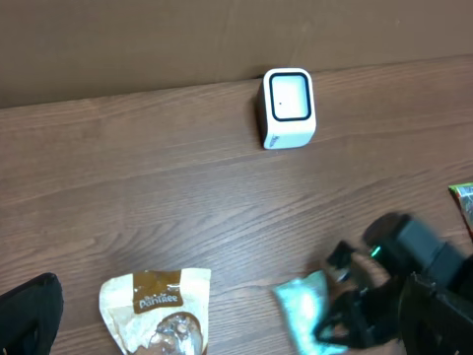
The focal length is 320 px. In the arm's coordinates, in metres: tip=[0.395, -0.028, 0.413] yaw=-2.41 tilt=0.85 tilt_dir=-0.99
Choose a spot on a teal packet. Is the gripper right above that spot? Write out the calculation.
Teal packet: pixel (300, 294)
Going straight down, the gripper lands at: (179, 303)
Error right in the picture ≈ 0.183 m
Error up in the picture ≈ 0.016 m
Picture right, in the arm's axes = (cos(yaw), sin(yaw)) = (cos(-2.41), sin(-2.41)) = (-0.744, -0.668)
Picture up, in the arm's axes = (-sin(yaw), cos(yaw)) = (0.668, -0.744)
Move = error right * picture right + error up * picture up = 0.183 * (-0.744, -0.668) + 0.016 * (0.668, -0.744) = (-0.125, -0.134) m
New position = tip + move = (0.395, -0.028) + (-0.125, -0.134) = (0.270, -0.162) m
Distance to move = sqrt((-0.125)^2 + (-0.134)^2) = 0.183 m
Lined up (within 0.02 m)? 0.183 >= 0.02, so no
